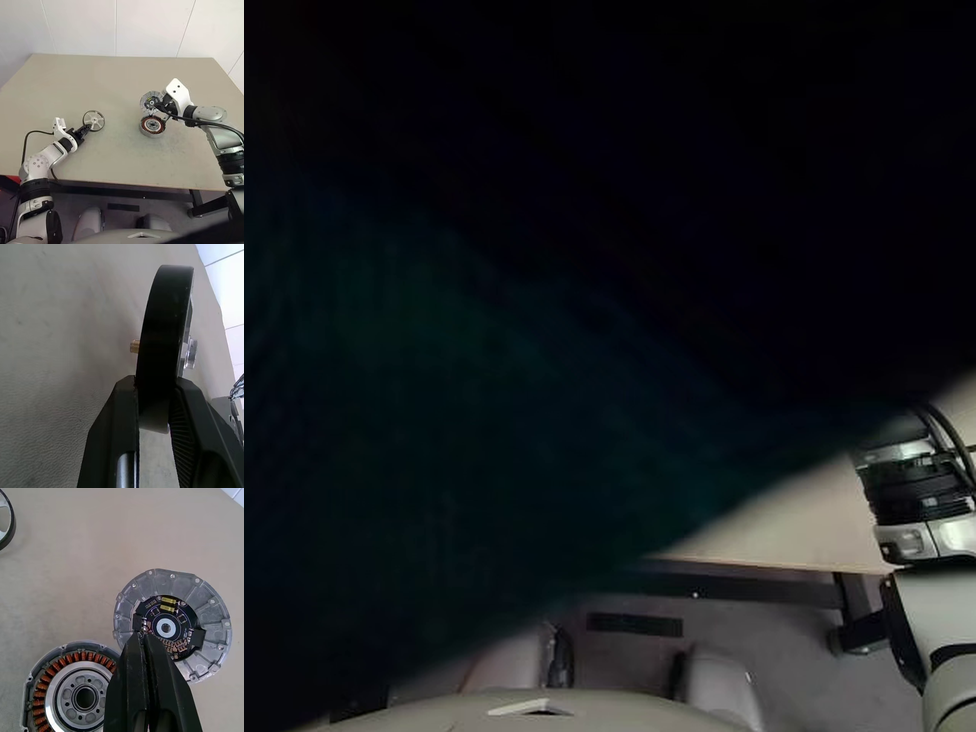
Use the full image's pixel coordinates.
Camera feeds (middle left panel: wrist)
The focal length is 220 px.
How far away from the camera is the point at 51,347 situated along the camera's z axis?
0.291 ft

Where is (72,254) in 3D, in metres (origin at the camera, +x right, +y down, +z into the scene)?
(-0.026, -0.058, 0.114)

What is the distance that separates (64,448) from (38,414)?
0.017 m

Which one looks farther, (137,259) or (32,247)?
(137,259)

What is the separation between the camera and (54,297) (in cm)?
9.7

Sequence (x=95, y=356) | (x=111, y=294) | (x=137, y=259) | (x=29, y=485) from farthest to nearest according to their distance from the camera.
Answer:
1. (x=137, y=259)
2. (x=111, y=294)
3. (x=95, y=356)
4. (x=29, y=485)

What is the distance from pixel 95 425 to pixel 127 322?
3.67 inches

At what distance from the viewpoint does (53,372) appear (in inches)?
3.41

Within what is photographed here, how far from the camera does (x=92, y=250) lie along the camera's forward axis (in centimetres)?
13.3

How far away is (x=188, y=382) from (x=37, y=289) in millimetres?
71

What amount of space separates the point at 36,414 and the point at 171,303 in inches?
2.45

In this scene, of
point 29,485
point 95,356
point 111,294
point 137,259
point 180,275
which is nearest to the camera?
point 29,485

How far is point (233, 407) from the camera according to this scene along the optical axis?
28.8cm

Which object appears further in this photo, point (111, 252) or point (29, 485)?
point (111, 252)

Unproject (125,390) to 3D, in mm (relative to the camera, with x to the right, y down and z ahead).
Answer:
(1, 9, 81)

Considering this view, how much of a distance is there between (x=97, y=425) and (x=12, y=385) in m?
0.030

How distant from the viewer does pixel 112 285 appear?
0.144 meters

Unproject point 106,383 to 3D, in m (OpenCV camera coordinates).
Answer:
(-0.008, 0.009, 0.113)

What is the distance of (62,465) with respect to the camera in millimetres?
80

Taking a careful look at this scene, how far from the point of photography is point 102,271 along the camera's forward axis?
0.453 ft

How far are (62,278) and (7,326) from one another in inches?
1.64

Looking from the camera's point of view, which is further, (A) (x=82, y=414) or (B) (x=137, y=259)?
(B) (x=137, y=259)

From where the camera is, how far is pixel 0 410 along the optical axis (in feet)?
0.219
